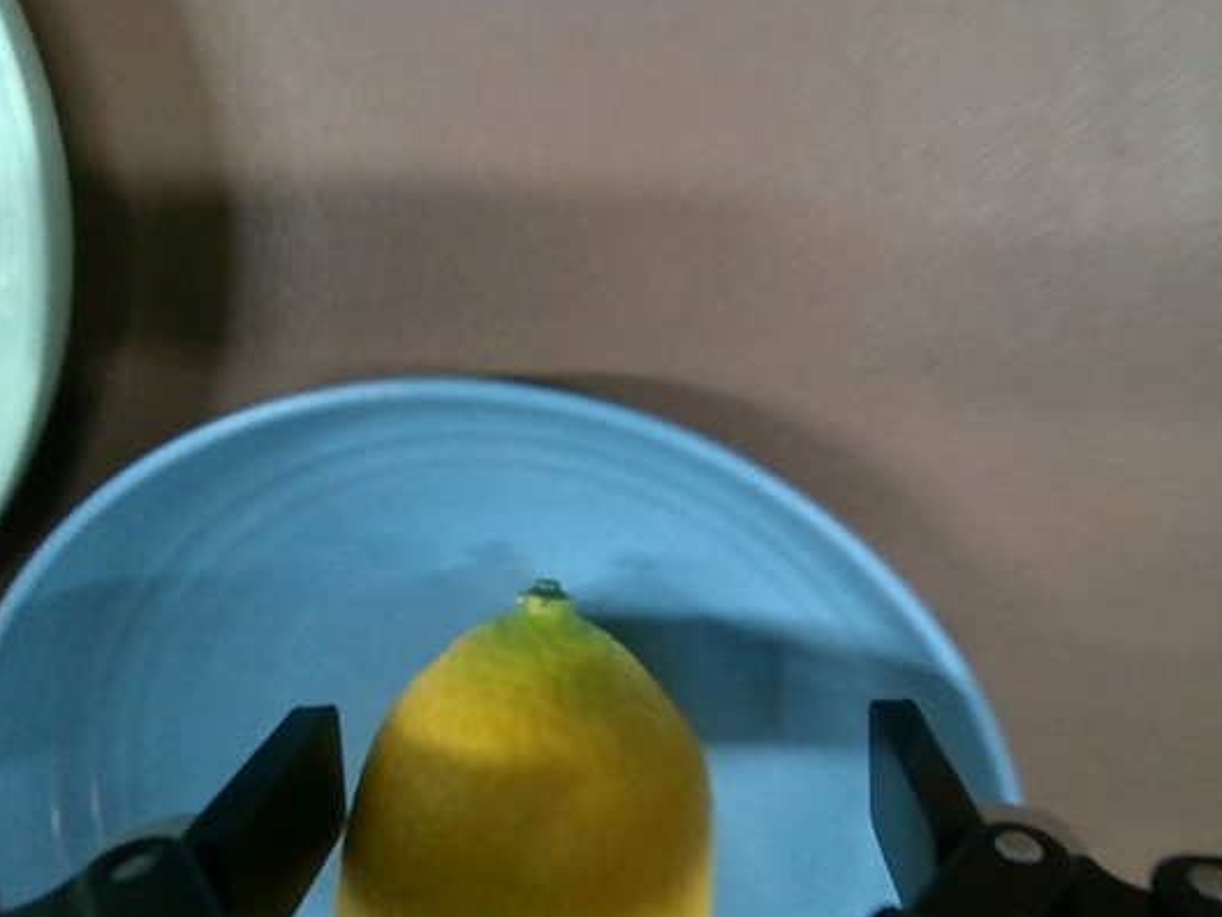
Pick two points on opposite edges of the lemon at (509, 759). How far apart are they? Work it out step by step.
True size ~ 5.2 cm
Endpoints: (366, 759), (704, 759)
Size in the image = 704 - 366 = 338 px
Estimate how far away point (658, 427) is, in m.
0.14
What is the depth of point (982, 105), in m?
0.15
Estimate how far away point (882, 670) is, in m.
0.16
